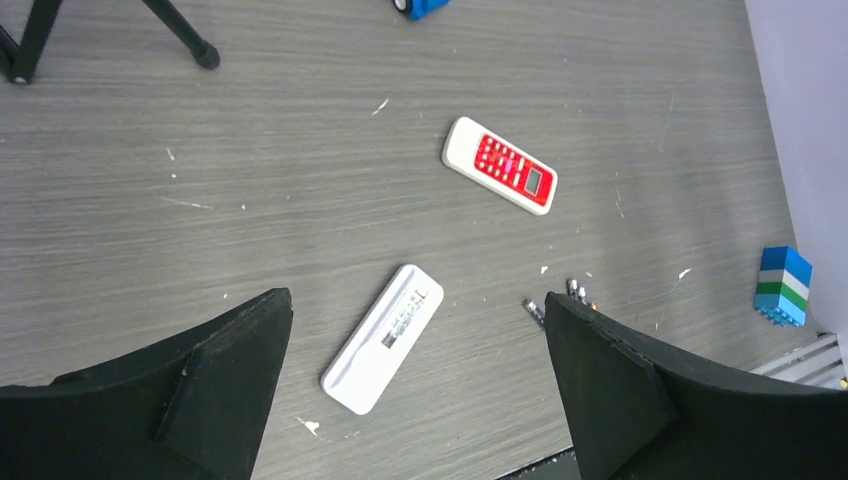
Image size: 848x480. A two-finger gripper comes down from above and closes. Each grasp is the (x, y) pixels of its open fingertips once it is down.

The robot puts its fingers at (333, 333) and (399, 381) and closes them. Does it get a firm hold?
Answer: Yes

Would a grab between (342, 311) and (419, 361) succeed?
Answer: Yes

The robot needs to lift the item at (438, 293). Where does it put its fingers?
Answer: [[351, 312], [412, 358]]

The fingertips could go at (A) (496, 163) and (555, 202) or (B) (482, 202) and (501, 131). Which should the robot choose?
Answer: B

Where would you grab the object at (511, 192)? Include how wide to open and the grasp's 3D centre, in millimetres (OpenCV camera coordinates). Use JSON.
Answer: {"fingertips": [[502, 134], [504, 213]], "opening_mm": 87, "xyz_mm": [85, -72, 462]}

